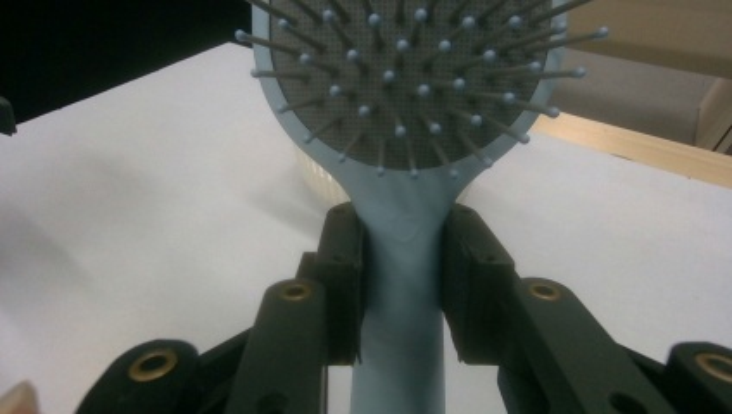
Prompt: Estimate how far from the lens point (510, 138) is. (Unit: m) Round it. Number only.
Response: 0.08

Prompt: camera to point (511, 192) distance pls
(Unit: m) Round it. Number only.
Response: 0.31

Prompt: Could you estimate how far point (52, 371) is from the camera in m? Round it. Number only.
Response: 0.21

Prompt: Could you estimate how far the hairbrush handle at pixel (401, 259) is from the camera in m? Round it. Number only.
Response: 0.09

Prompt: Is the distance from the camera to point (340, 118) greater than the distance to point (725, 235)? (Y/N)
Response: N

Prompt: I'm trying to figure out if point (130, 150) or point (273, 99) is closer to the camera. Which?
Response: point (273, 99)

